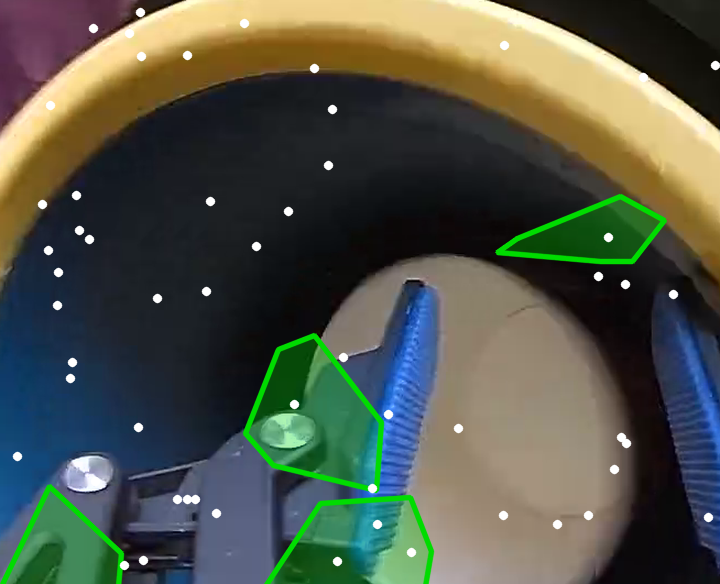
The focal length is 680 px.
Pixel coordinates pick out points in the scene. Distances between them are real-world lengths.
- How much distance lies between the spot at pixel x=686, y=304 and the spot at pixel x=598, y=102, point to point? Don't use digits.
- Three centimetres
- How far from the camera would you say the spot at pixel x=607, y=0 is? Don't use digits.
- Sixty-two centimetres
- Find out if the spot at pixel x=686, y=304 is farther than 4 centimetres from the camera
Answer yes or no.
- Yes
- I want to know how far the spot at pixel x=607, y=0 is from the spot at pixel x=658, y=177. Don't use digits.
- Sixty-five centimetres
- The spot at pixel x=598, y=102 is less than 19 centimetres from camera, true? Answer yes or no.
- Yes
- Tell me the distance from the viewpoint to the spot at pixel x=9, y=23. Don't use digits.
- Forty-one centimetres
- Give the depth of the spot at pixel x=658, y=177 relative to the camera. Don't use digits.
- Eight centimetres
